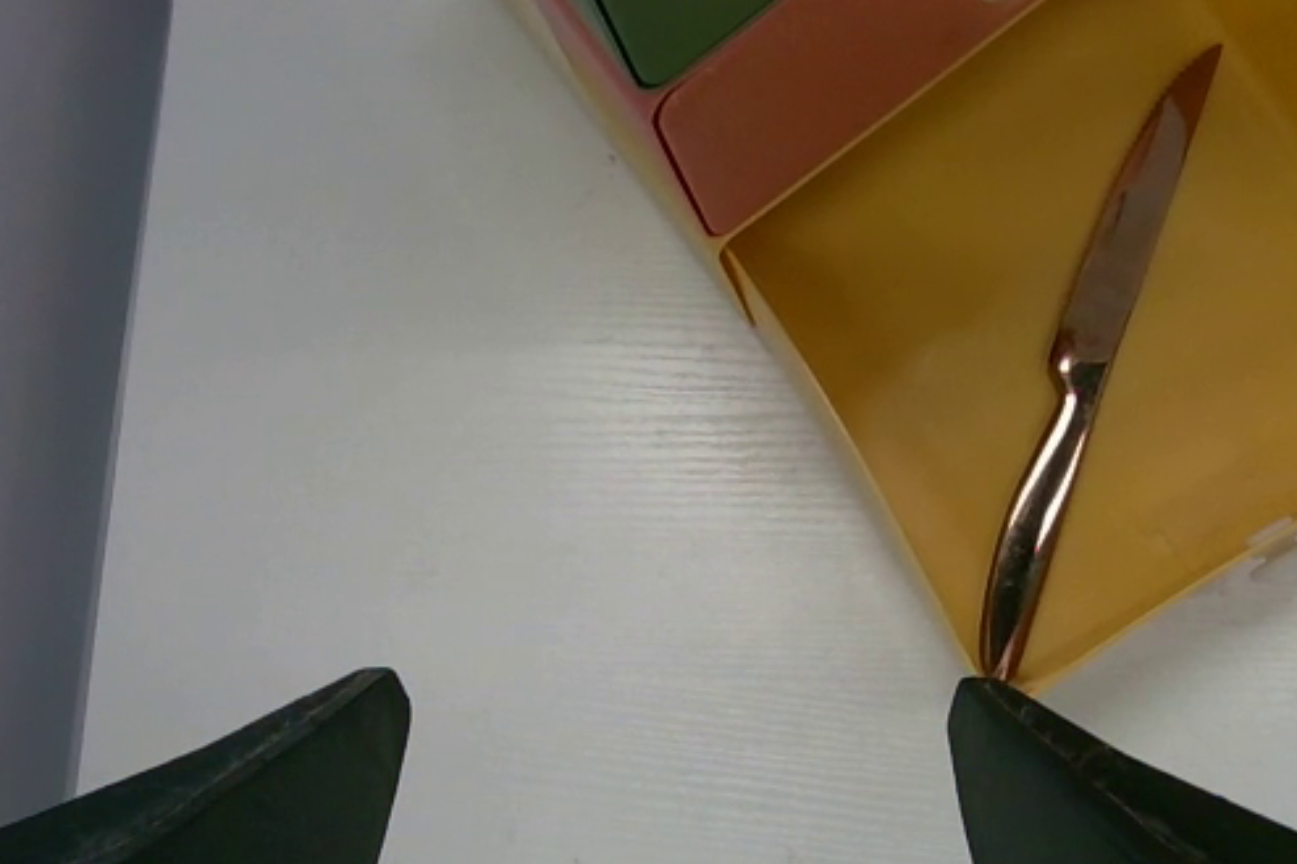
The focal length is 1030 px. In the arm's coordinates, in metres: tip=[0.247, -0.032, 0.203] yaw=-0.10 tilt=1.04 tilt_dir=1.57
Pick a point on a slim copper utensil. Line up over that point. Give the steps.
Slim copper utensil: at (1140, 195)
Where the gripper would land: (795, 718)
Gap right in the picture ≈ 0.116 m
Gap up in the picture ≈ 0.169 m
Picture right, in the arm's axes = (cos(yaw), sin(yaw)) = (cos(-0.10), sin(-0.10)) = (0.995, -0.100)
Picture up, in the arm's axes = (-sin(yaw), cos(yaw)) = (0.100, 0.995)
Move = gap right * picture right + gap up * picture up = 0.116 * (0.995, -0.100) + 0.169 * (0.100, 0.995) = (0.132, 0.157) m
New position = tip + move = (0.247, -0.032) + (0.132, 0.157) = (0.379, 0.125) m
Length of the move = sqrt(0.132^2 + 0.157^2) = 0.205 m
Lined up already (within 0.02 m)? 0.205 >= 0.02, so no
